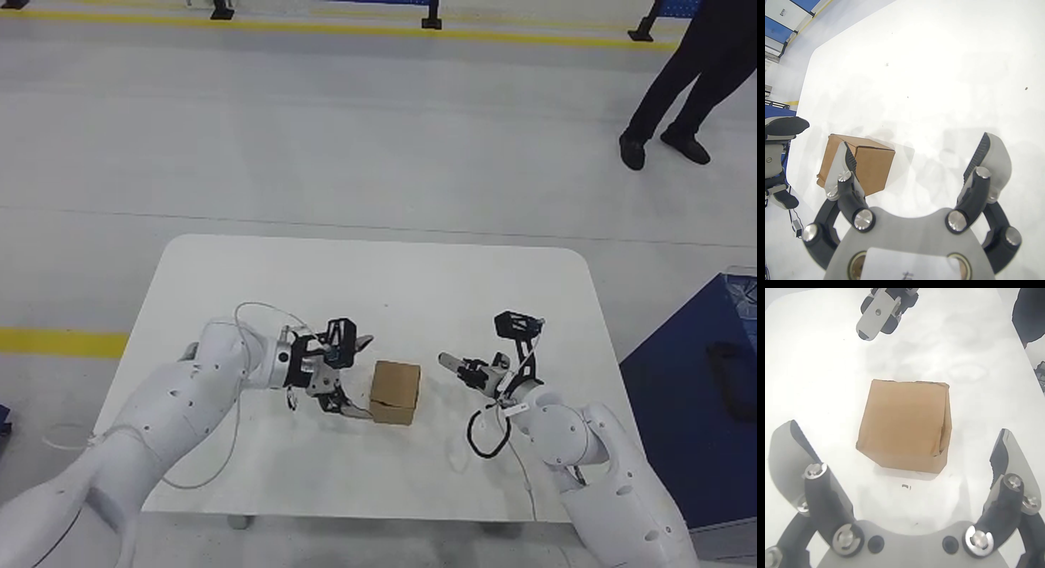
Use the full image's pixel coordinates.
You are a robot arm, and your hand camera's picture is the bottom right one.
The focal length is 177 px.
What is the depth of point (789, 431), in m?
0.081
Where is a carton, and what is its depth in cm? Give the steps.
Position in the image: (905, 427)
Edges: (862, 419), (951, 430)
Apparent size = √((951 - 862)² + (430 - 419)²) = 90 px
Actual size ≈ 8.6 cm
Depth = focal length × actual size / apparent size = 177 × 8.6 / 90 = 16.9 cm
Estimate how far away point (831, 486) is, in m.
0.073
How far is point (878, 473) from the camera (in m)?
0.231
